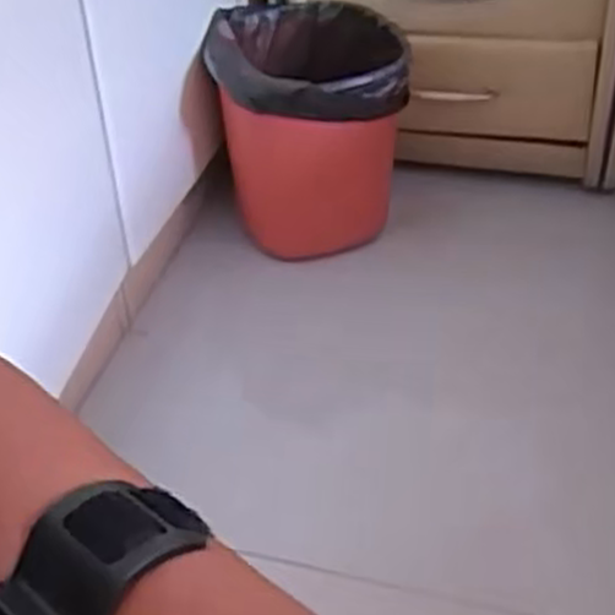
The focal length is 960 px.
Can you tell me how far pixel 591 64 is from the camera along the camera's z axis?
136.0 cm

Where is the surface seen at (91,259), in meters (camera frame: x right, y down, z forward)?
(-0.306, -0.069, 1.351)

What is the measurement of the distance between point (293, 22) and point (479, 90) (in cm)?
30.2

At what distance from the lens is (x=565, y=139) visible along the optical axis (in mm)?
1439

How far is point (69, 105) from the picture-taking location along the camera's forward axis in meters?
1.25

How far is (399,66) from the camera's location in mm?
1256

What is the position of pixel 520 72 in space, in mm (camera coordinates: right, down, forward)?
(313, -346, 1396)

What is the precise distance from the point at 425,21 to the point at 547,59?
0.19 metres

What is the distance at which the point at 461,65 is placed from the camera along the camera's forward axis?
1450 mm

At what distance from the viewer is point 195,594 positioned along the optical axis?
0.24m

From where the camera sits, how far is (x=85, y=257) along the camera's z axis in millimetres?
1353

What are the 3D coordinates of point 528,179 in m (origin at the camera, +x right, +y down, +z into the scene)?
(0.352, -0.205, 1.520)

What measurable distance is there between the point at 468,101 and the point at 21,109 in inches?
25.94

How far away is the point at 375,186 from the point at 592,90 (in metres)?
0.34

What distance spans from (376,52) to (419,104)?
0.17 metres

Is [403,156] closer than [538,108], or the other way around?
[538,108]

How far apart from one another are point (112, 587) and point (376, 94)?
107.4 centimetres

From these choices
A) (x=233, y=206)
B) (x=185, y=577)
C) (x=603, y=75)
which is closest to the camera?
(x=185, y=577)

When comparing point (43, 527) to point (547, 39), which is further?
point (547, 39)

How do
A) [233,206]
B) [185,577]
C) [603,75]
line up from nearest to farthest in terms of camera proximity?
[185,577] → [603,75] → [233,206]

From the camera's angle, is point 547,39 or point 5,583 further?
point 547,39

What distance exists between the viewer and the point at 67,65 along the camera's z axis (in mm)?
1206

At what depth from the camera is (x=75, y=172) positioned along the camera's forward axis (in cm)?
130.6
